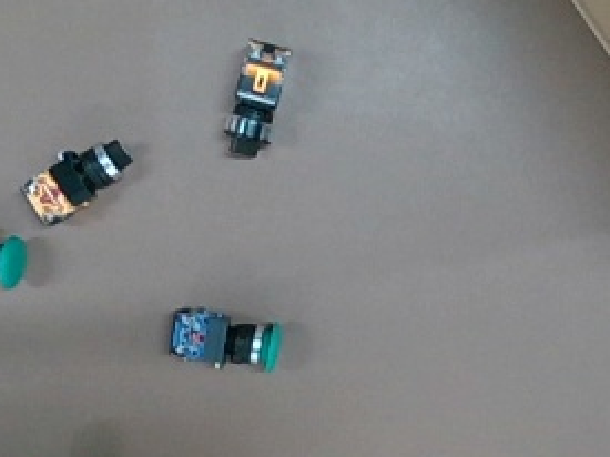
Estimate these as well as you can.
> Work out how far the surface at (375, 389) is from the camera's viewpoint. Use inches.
The camera is 25.6 inches from the surface at (375, 389).
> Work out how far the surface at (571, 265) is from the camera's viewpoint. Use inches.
The camera is 25.4 inches from the surface at (571, 265).
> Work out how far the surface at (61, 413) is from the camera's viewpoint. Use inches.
The camera is 25.6 inches from the surface at (61, 413).
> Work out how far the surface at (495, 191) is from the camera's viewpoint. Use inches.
The camera is 25.3 inches from the surface at (495, 191).
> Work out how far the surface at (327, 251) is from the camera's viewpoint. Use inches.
The camera is 25.3 inches from the surface at (327, 251).
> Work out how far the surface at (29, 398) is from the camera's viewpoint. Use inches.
The camera is 25.5 inches from the surface at (29, 398).
